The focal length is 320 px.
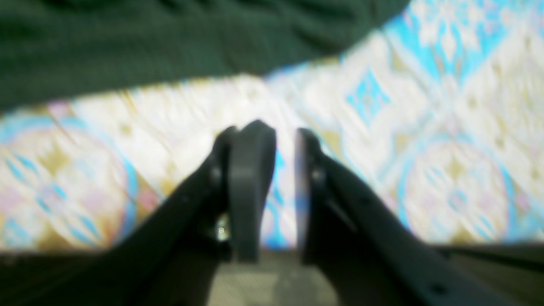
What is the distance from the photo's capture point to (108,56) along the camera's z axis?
0.188m

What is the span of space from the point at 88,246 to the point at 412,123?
0.698ft

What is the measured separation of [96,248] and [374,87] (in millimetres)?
194

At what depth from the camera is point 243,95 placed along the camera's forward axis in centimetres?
20.0

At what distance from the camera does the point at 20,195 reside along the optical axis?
17.3cm

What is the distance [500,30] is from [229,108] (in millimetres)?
208

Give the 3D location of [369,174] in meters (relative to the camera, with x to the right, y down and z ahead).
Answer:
(0.063, 0.014, 0.208)

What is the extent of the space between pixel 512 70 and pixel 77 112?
0.294m

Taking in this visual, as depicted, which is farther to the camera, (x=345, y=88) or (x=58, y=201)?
(x=345, y=88)

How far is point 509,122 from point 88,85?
0.279m

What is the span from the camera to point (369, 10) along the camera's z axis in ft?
0.718

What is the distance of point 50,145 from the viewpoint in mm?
178

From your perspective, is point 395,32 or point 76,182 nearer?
point 76,182

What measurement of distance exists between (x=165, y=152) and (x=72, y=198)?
56 mm

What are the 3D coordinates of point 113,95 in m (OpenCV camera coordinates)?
(-0.091, -0.033, 0.187)

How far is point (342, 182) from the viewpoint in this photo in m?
0.087

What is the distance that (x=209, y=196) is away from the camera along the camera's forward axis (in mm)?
85

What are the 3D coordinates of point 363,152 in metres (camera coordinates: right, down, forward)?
(0.059, 0.000, 0.209)

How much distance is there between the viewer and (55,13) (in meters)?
0.186

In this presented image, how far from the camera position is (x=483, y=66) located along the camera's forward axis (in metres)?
0.234

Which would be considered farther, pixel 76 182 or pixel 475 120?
pixel 475 120
